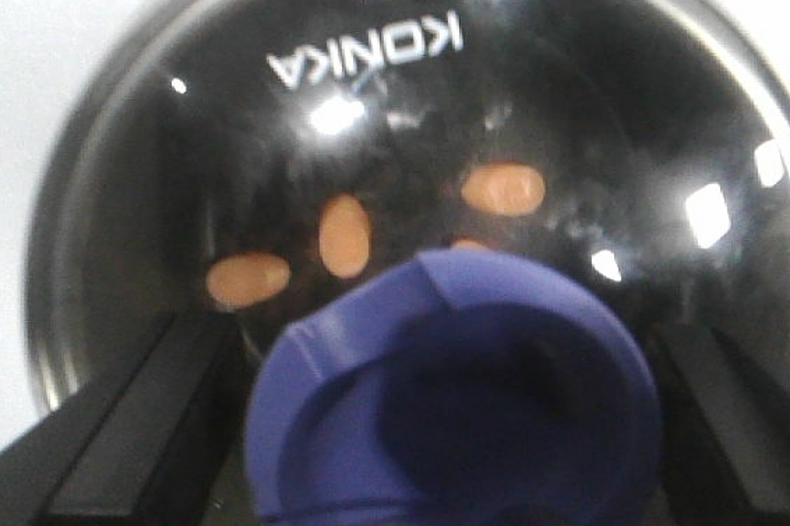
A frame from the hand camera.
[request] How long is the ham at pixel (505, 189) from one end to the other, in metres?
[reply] 0.027 meters
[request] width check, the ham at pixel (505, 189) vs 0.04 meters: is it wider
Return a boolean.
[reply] false
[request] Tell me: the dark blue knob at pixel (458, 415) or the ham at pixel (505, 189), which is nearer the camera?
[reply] the dark blue knob
